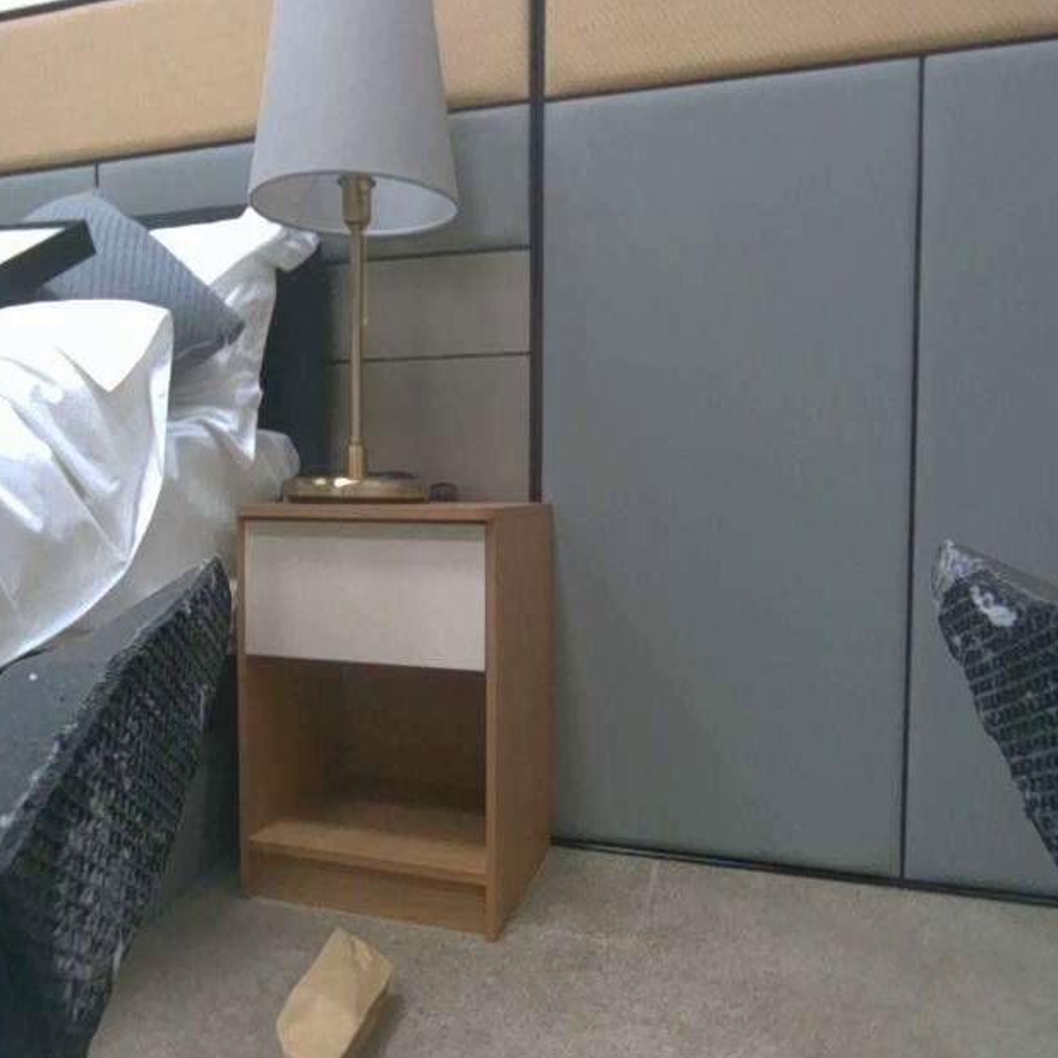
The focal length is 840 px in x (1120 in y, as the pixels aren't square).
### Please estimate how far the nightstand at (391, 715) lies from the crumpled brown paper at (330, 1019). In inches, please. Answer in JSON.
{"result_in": 24.6}

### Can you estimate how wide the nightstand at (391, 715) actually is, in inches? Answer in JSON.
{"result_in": 17.9}

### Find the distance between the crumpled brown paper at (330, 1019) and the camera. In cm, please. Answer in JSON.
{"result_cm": 80.1}

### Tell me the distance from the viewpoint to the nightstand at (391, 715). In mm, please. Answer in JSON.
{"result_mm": 1411}

